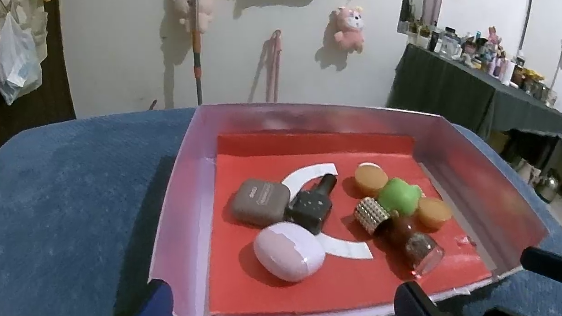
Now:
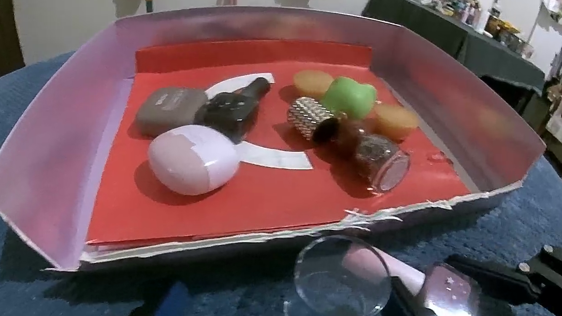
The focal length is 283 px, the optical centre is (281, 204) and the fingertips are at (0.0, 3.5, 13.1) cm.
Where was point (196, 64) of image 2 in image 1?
[269, 152]
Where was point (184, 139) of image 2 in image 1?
[286, 239]
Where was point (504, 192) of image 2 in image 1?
[510, 274]
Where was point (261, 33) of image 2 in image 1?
[323, 127]
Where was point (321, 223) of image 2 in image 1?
[381, 302]
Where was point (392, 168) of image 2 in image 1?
[431, 260]
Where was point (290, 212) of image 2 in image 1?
[360, 293]
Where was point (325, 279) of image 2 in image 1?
out of view
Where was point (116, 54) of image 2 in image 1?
[203, 140]
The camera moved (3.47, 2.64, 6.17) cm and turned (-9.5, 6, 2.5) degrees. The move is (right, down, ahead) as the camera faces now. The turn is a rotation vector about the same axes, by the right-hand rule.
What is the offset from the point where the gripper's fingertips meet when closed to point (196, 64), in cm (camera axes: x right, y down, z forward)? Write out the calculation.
In image 1: (269, 152)
Lens distortion: too large to triangulate
Depth by eye ≈ 24.8 cm
Right of the camera ≈ -8.6 cm
Down from the camera ≈ -14.0 cm
Offset = (right, down, depth) − fingertips = (-8.6, -14.0, 24.8) − (0.0, 3.5, 13.1) = (-8.6, -17.5, 11.7) cm
Between the fingers? no
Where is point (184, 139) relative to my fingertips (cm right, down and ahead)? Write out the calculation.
In image 1: (286, 239)
Lens distortion: too large to triangulate
Depth by eye ≈ 14.5 cm
Right of the camera ≈ -5.3 cm
Down from the camera ≈ -3.5 cm
Offset = (right, down, depth) − fingertips = (-5.3, -3.5, 14.5) − (0.0, 3.5, 13.1) = (-5.3, -7.0, 1.4) cm
Between the fingers? no
